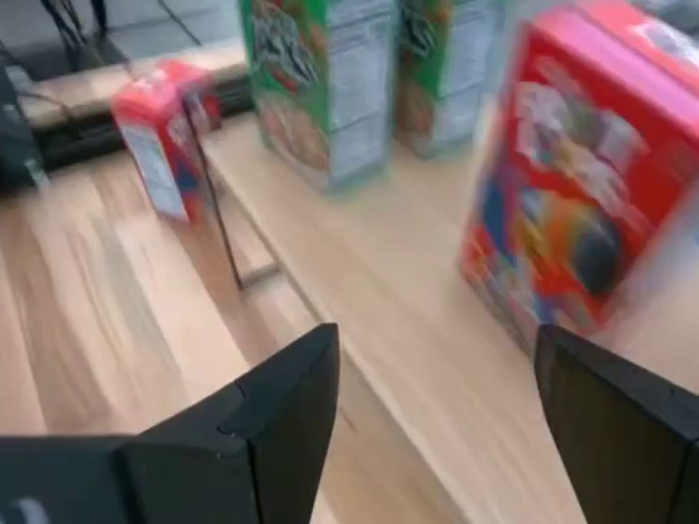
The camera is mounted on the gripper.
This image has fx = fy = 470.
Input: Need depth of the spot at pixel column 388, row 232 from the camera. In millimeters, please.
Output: 245
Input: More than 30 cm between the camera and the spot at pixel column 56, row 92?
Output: yes
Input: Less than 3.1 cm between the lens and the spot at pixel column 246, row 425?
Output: no
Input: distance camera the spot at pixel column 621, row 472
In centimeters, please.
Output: 6.8
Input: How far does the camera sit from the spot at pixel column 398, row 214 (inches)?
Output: 10.0
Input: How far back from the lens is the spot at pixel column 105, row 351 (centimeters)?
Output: 37.3
